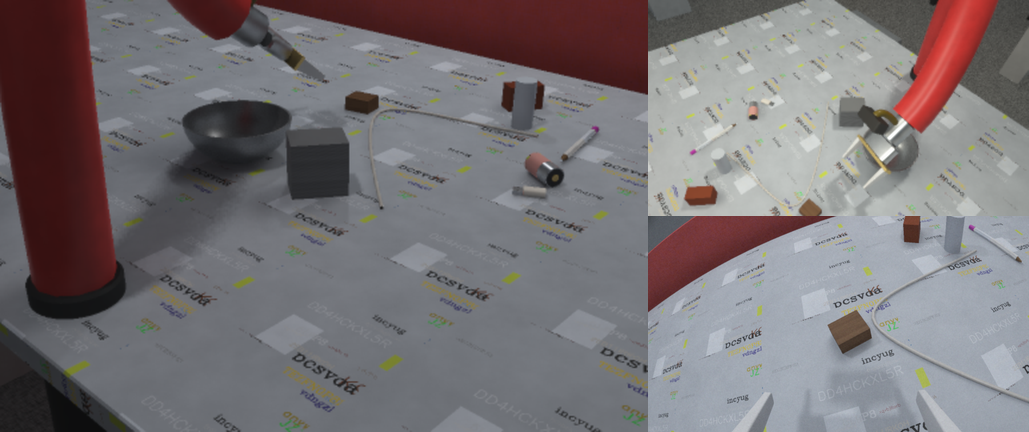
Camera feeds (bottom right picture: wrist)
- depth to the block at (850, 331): 22.7 centimeters.
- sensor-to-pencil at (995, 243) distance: 27.8 centimeters.
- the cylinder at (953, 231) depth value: 26.0 centimeters.
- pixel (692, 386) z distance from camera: 26.0 centimeters.
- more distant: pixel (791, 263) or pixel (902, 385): Pixel (791, 263).
